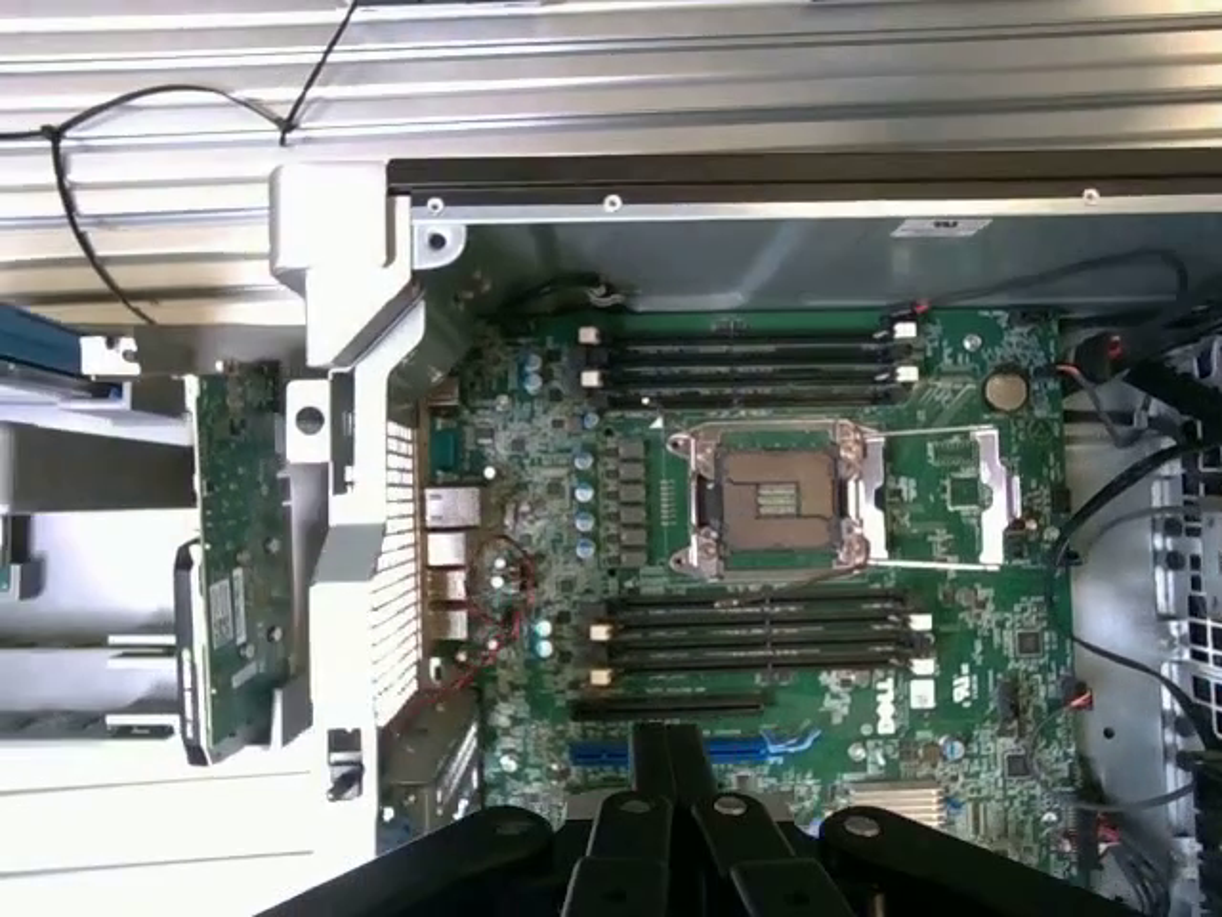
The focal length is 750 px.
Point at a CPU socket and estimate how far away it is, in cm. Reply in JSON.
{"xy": [778, 488], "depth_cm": 36.0}
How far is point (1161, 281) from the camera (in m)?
0.302
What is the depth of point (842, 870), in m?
0.099
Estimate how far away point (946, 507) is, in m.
0.362
